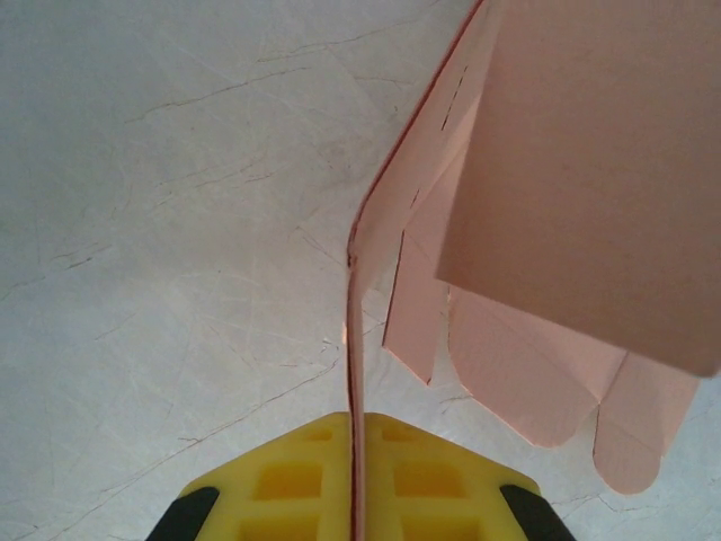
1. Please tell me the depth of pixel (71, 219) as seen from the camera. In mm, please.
About 158 millimeters from the camera.
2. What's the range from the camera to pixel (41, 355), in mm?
Approximately 156 millimeters.
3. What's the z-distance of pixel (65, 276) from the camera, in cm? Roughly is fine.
16 centimeters, roughly.
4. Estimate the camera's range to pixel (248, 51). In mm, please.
Maybe 173 millimeters.
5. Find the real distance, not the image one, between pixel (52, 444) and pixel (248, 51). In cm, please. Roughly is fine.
Roughly 16 centimeters.
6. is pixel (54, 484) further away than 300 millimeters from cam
No.
